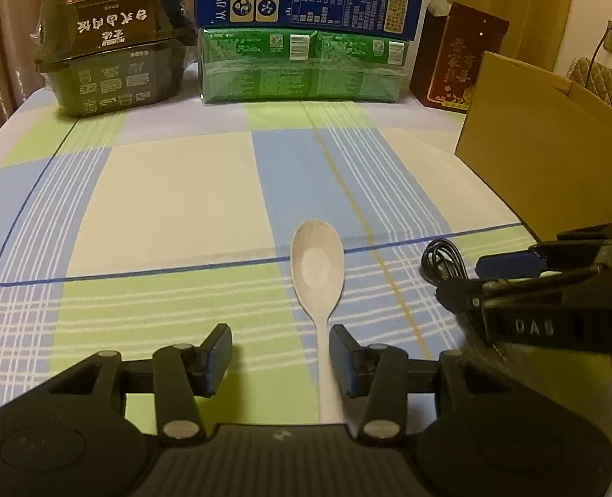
<question>does point column 66, row 283 exceed 0.1 m in distance from the camera</question>
<answer>Yes</answer>
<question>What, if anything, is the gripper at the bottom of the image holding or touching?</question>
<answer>The gripper does not appear to be gripping anything, although a light-coloured spoon lies between its open fingers.</answer>
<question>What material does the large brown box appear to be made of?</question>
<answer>Cardboard</answer>
<question>camera to the checked cloth located at column 179, row 214 distance pls
[m] Tell me briefly.</question>
<answer>0.239 m.</answer>
<question>Report the point-to-point distance between point column 485, row 227 and point column 110, row 29. [m] Answer in a sentence.</question>
<answer>I get 0.424 m.</answer>
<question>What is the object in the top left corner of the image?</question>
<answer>A packaged food container with a dark label</answer>
<question>So how far is point column 93, row 36 from the checked cloth located at column 179, row 214? [m] Answer in a sentence.</question>
<answer>I'd say 0.242 m.</answer>
